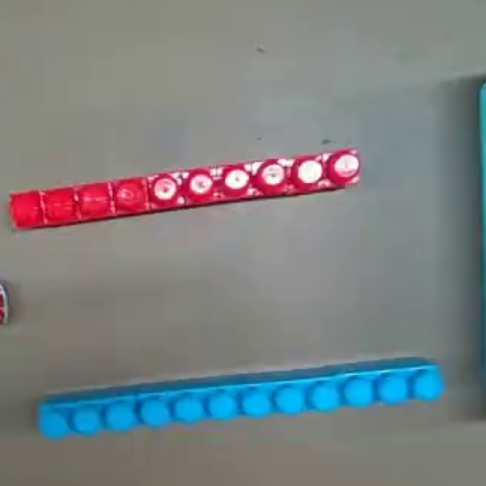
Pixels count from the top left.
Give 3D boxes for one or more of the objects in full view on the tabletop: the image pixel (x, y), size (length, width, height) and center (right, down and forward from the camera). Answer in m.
- blue toy brick strip: [393, 381], [0.370, 0.038, 0.058], [-0.007, 0.143, 0.546] m

